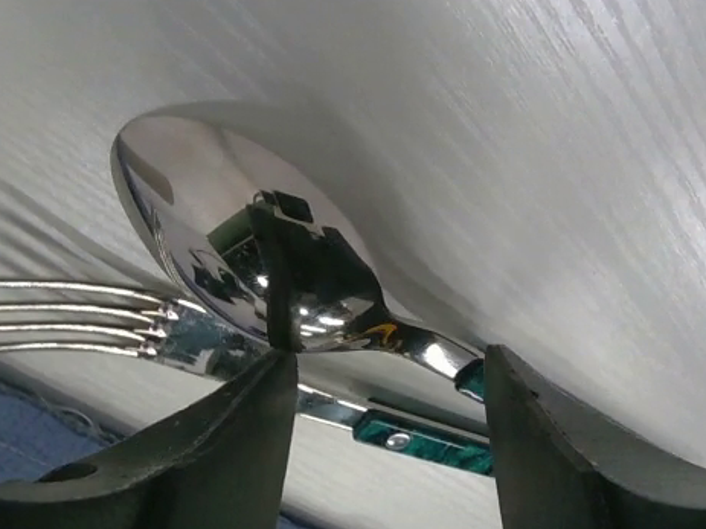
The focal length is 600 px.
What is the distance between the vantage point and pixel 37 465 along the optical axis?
0.586 ft

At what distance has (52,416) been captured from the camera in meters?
0.17

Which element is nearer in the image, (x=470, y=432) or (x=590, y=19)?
(x=590, y=19)

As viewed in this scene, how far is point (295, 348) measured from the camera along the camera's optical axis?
137 millimetres

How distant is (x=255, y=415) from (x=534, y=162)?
78 millimetres

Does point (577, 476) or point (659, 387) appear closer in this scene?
point (577, 476)

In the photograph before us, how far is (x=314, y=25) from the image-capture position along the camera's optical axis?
0.360 ft

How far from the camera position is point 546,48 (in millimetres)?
113

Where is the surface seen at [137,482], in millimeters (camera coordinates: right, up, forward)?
(-25, -25, 70)

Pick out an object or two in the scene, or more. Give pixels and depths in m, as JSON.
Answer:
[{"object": "spoon bowl", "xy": [189, 209], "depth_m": 0.122}]

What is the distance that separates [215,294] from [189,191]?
2.3 centimetres

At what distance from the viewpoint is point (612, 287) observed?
0.15 meters

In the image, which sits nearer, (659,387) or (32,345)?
(32,345)

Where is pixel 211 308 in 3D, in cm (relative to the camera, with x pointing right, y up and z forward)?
(-3.1, -1.0, 13.5)

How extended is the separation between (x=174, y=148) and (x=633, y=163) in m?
0.10

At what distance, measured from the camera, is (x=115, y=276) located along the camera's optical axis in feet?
0.47

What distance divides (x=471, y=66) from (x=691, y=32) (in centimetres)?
4.4

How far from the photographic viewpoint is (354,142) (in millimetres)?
124
